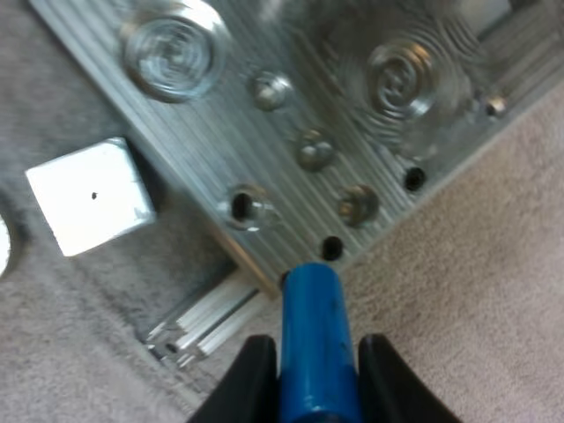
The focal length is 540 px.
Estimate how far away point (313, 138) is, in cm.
21.8
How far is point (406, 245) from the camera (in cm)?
29.4
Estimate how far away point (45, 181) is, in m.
0.23
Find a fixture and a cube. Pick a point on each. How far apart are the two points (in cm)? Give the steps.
Fixture: pixel (291, 115), depth: about 21.5 cm
Cube: pixel (86, 196), depth: about 22.9 cm
Difference across the image: about 9.2 cm
Depth difference = 22.9 - 21.5 = 1.4 cm
Distance = sqrt(difference across the image^2 + depth difference^2) = sqrt(9.2^2 + 1.4^2) = 9.3 cm
